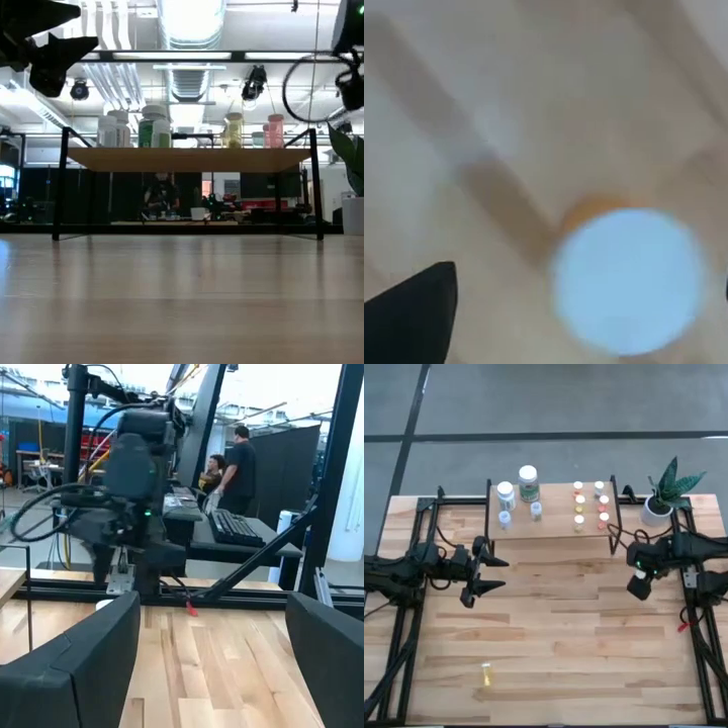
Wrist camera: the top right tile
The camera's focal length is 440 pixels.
The white cap at (628, 280) has a depth from the camera of 5.3 inches.
Side to side, the width of the white cap at (628, 280) is about 1.9 inches.
